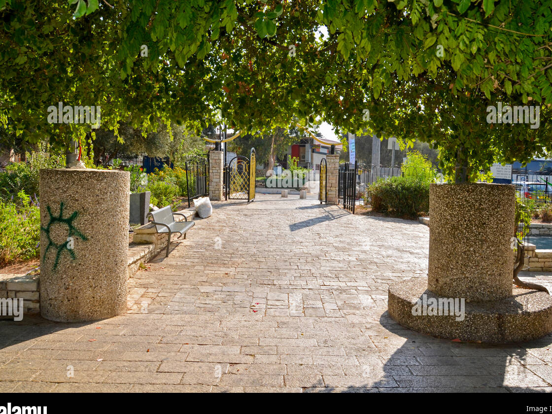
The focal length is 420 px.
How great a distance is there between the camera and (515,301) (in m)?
4.66

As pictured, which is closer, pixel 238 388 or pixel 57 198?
pixel 238 388

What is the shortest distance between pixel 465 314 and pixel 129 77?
177 inches

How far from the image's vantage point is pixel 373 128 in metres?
5.23

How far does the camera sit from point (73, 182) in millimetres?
4687

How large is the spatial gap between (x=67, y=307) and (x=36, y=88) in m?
2.35

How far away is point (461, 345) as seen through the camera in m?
4.27

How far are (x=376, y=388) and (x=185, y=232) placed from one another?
639 cm

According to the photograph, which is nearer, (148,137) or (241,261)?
(241,261)

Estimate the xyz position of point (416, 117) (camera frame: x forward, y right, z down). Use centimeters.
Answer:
(500, 169, -108)

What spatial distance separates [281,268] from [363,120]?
3331 mm

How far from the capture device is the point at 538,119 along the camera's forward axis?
4683 millimetres

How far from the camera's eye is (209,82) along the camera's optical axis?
4.81 m

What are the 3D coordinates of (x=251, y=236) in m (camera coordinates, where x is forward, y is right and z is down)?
(10.59, -0.62, 0.73)

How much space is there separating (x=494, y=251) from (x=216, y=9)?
389cm

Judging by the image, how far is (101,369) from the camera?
11.8 ft

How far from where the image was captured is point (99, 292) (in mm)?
4839

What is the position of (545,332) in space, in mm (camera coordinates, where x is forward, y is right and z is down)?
(4540, 2956, 1383)

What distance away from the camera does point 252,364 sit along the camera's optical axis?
3.73 metres

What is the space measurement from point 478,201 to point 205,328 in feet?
10.8
